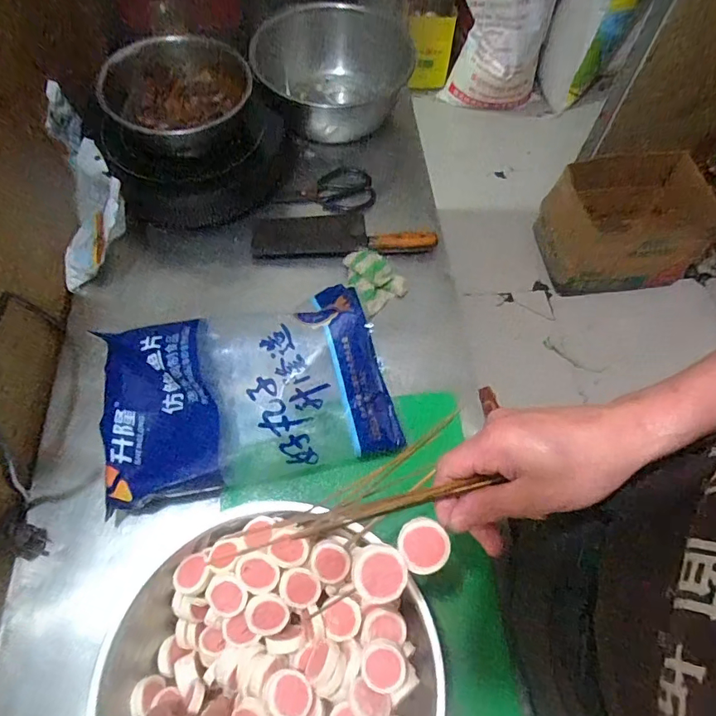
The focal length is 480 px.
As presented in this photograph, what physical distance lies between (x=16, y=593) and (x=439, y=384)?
590 millimetres

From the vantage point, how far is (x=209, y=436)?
1.927ft

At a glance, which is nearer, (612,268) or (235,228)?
(235,228)

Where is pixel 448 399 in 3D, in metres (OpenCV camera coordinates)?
(0.128, 0.058, 0.684)

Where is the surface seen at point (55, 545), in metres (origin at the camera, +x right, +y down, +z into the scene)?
(-0.370, 0.229, 0.592)

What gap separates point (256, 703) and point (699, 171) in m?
1.88

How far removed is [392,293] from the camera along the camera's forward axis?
77.7 centimetres

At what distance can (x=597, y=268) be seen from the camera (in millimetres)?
1699

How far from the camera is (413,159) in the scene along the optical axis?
0.95 m

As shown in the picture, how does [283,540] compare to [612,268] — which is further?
[612,268]

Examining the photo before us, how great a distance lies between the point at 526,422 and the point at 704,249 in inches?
72.10

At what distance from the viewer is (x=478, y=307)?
5.688 ft

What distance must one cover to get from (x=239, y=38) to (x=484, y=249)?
1345 millimetres

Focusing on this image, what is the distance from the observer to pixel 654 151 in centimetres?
156.3

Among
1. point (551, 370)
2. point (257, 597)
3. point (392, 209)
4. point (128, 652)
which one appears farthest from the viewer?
point (551, 370)

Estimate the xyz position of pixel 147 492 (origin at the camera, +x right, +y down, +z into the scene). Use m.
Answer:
(-0.246, 0.158, 0.567)

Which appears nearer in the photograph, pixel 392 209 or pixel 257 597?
pixel 257 597

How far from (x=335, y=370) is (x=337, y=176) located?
0.45 m

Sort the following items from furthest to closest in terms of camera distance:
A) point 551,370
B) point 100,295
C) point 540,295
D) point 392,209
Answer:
point 540,295 > point 551,370 > point 392,209 > point 100,295

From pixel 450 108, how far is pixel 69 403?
83.81 inches

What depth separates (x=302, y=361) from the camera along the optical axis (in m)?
0.58

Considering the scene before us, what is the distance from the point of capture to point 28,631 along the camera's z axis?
1.810 ft

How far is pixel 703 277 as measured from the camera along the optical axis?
1781 mm
